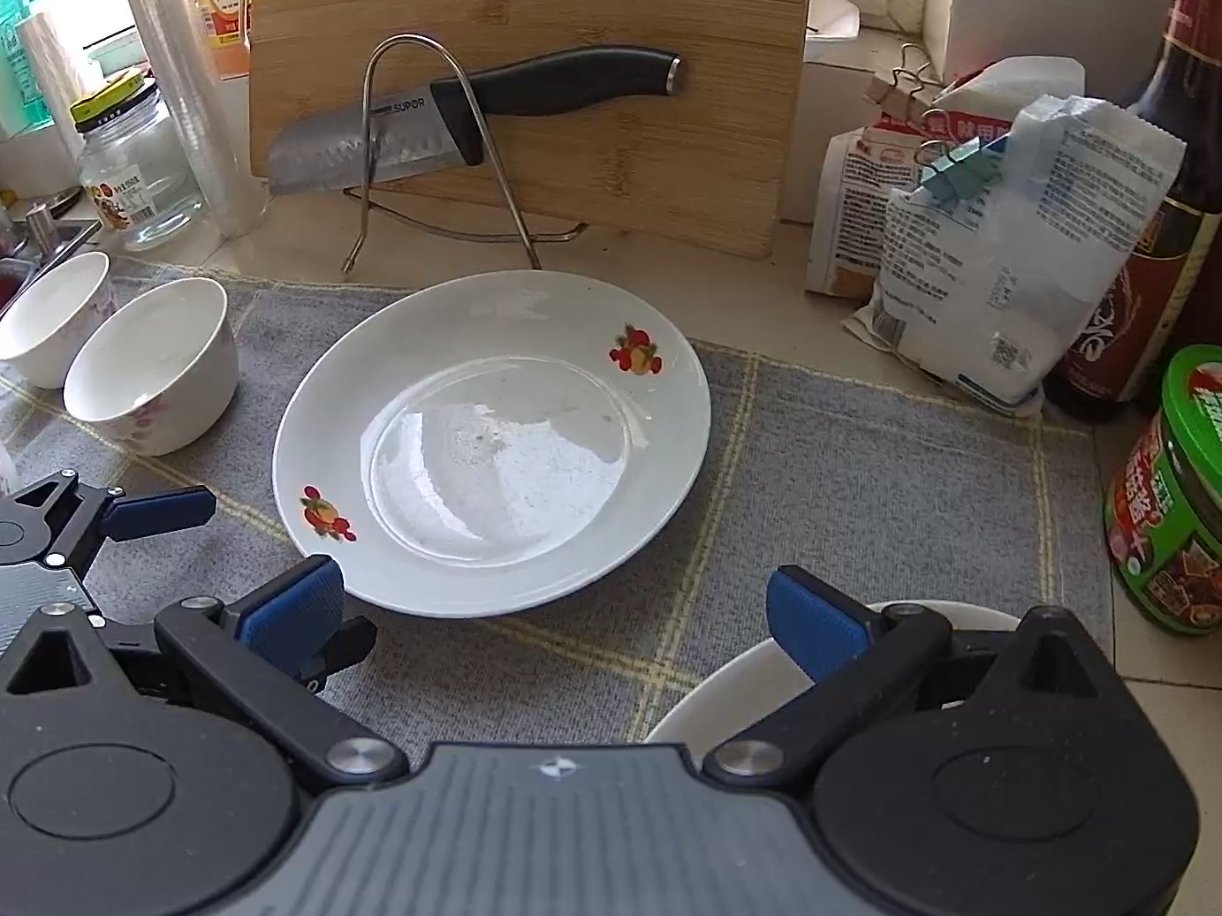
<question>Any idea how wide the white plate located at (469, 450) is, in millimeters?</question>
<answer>176 millimeters</answer>
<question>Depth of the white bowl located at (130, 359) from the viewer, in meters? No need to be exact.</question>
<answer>0.32 meters</answer>
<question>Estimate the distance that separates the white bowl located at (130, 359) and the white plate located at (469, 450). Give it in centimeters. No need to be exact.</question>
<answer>22 centimeters</answer>
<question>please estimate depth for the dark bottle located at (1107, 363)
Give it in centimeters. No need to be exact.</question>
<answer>22 centimeters</answer>
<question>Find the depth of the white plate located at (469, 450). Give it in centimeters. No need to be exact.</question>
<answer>28 centimeters</answer>
